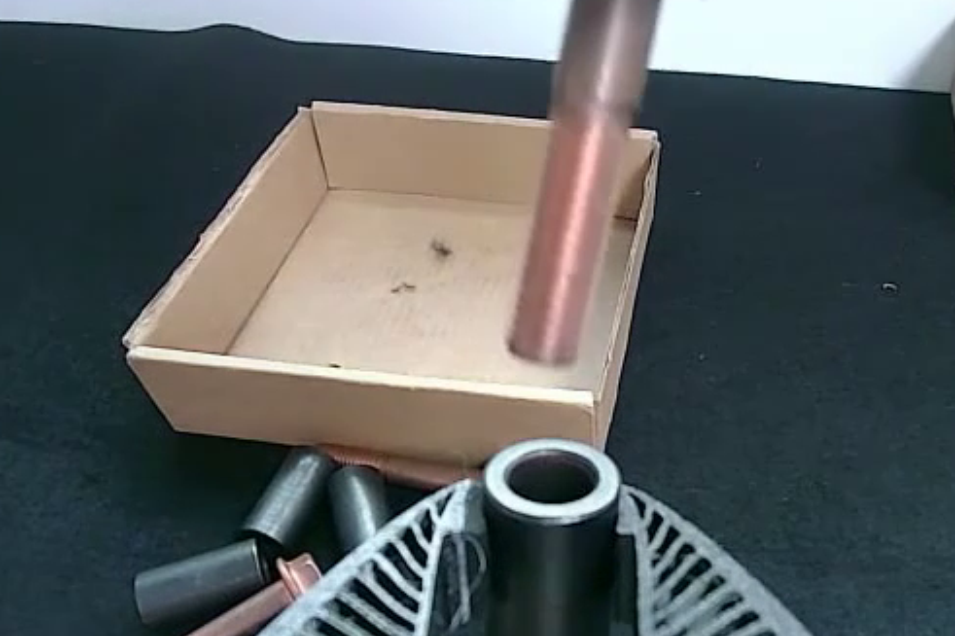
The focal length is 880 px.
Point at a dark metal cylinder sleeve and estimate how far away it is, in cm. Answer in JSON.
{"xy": [547, 592], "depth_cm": 12.0}
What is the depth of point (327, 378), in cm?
28.6
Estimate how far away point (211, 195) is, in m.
0.448
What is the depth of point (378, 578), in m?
0.108
